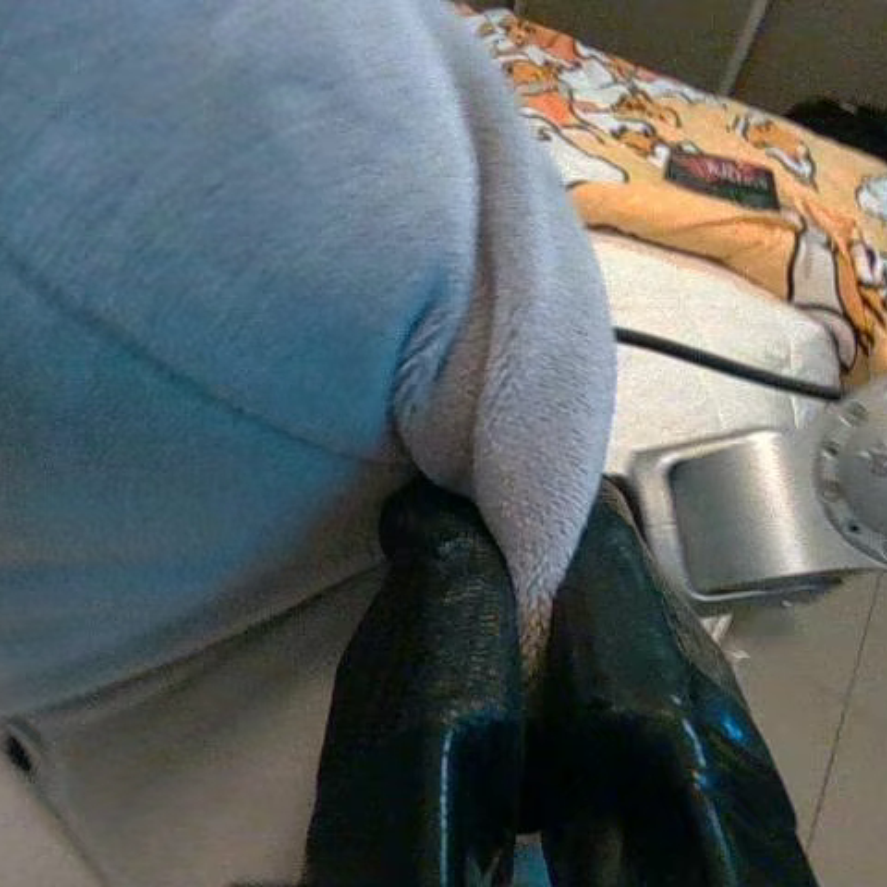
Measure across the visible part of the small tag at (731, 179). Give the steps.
Real span ≈ 13.4 cm
Edges: (670, 162), (775, 192)
Apparent span = √((775 - 670)² + (192 - 162)²) = 109 px
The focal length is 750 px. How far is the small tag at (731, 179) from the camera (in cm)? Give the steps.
Distance = focal length · real span / apparent span = 750 · 13.4 / 109 = 92.2 cm
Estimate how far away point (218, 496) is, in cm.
8.1
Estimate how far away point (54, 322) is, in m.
0.062
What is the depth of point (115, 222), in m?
0.061
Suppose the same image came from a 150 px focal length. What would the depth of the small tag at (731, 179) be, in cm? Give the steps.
Distance = focal length · real span / apparent span = 150 · 13.4 / 109 = 18.4 cm
